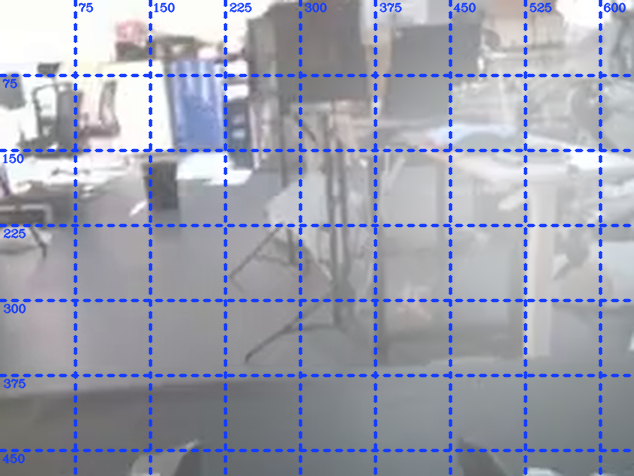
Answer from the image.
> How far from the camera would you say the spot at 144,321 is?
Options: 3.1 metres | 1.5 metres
3.1 metres
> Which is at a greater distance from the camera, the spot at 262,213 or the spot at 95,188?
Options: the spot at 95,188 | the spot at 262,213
the spot at 95,188
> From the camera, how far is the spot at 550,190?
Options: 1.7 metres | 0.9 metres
1.7 metres
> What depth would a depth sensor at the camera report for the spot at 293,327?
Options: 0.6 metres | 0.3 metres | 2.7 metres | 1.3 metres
2.7 metres
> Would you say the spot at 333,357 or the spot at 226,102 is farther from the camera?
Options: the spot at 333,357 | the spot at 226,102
the spot at 226,102
